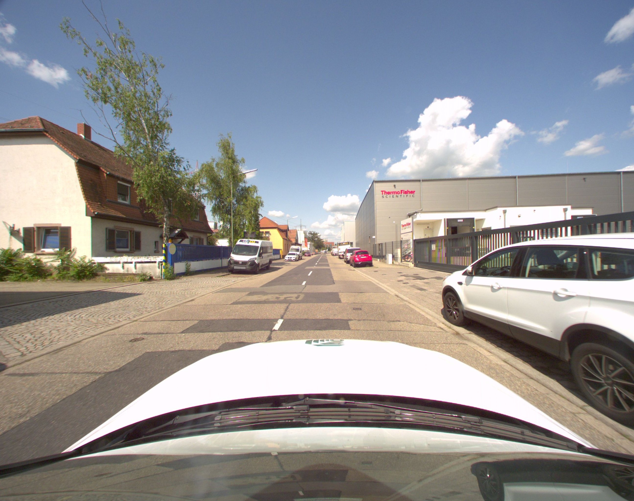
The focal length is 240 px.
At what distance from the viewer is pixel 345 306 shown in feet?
20.6

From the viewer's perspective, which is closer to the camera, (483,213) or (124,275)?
(124,275)

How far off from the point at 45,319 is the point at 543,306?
369 inches

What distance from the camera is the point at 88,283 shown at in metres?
11.6

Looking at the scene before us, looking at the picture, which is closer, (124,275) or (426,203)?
(124,275)

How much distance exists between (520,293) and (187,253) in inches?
637

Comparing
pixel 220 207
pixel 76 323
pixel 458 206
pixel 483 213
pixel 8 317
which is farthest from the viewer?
pixel 458 206

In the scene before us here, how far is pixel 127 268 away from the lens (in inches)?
519

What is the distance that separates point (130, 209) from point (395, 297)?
58.0ft

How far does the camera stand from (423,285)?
9385 millimetres

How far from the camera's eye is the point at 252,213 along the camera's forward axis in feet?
71.2

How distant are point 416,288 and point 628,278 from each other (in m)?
7.08

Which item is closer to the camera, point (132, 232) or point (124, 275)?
point (124, 275)

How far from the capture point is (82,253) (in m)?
13.3

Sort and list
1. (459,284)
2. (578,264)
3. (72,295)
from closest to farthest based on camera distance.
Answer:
(578,264), (459,284), (72,295)

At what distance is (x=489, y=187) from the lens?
30.7 meters

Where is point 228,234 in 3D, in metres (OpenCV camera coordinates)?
(-9.28, -1.38, 23.64)

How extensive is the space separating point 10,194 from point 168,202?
812 centimetres

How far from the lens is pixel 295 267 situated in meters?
22.9

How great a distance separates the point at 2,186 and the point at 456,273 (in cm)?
2248

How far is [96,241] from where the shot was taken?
13565mm

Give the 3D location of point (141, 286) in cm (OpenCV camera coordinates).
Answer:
(-804, 164, 1062)

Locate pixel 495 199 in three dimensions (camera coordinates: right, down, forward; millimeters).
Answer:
(22515, -6362, 30602)
